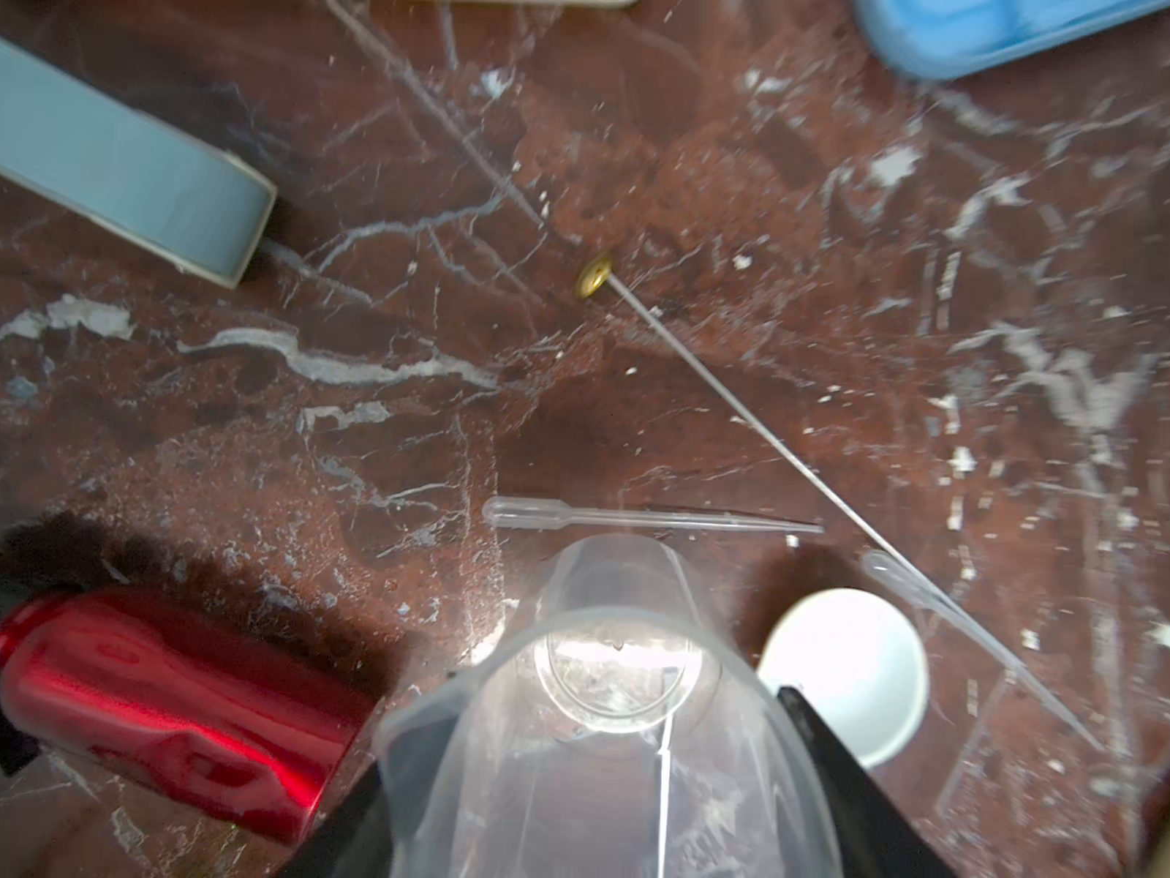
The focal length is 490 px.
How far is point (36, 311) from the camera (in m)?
0.194
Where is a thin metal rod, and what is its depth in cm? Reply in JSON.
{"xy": [1054, 705], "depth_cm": 22.2}
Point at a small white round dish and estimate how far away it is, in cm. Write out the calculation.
Location: (845, 650)
Opposite edges: (786, 611), (921, 721)
Span in pixels = √((921 − 786)² + (721 − 611)²) = 174 px
Actual span ≈ 6.8 cm
Depth = focal length × actual span / span in pixels = 490 × 6.8 / 174 = 19.1 cm
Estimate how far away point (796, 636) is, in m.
0.195
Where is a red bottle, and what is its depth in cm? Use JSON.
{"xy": [129, 681], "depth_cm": 16.0}
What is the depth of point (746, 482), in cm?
21.2
